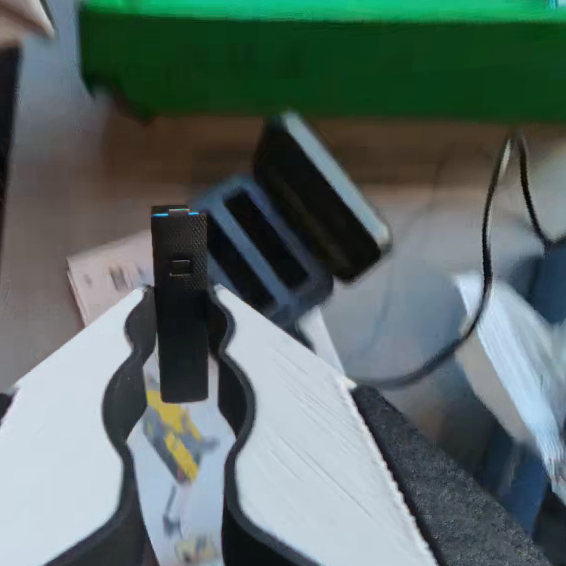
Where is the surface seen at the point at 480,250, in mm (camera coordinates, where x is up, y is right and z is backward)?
(14, 104, -310)

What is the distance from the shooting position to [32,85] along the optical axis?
0.303m

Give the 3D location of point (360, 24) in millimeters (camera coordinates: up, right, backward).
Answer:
(98, 26, -221)

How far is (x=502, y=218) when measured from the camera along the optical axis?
0.316 meters

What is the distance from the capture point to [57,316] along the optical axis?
274 mm

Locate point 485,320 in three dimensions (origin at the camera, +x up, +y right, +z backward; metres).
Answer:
(-0.016, 0.073, -0.208)

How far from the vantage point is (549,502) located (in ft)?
0.767

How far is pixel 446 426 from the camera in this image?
287mm

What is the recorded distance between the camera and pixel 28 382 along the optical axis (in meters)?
0.088

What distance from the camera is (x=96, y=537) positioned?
6.1 centimetres

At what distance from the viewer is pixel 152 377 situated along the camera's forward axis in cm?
27.1

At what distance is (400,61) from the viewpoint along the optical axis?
0.251m
